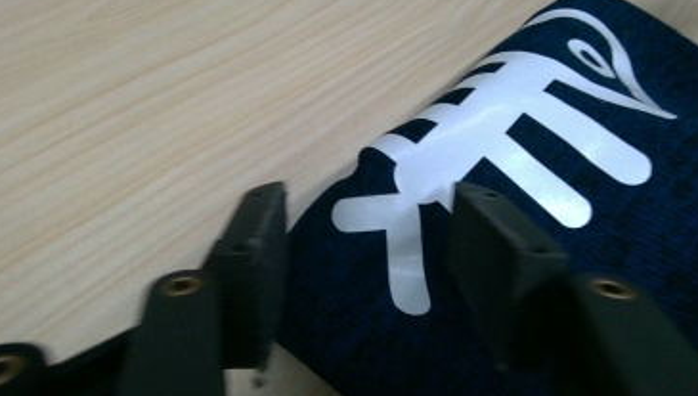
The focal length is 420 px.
Estimate the camera's range to point (643, 71). Answer in cm.
Answer: 16.5 centimeters
I need to know: is point (146, 62) over 9.3 centimeters from the camera? Return a boolean.
Answer: true
Compare point (672, 148) with point (58, 98): which one is closer to the camera?
Answer: point (672, 148)
Determine whether point (322, 393) is positioned at a distance of less than 20 centimeters from the camera. Return a boolean.
Answer: true
Distance, point (146, 62) to point (58, 98) in cm?
Answer: 4.1 centimeters
Point (129, 213) — depth in cm?
Answer: 15.1 centimeters
Straight-line distance, point (129, 213) to point (666, 175) in cm?
Answer: 17.2 centimeters
dist point (322, 393) to point (672, 148) in cm?
Answer: 12.4 centimeters
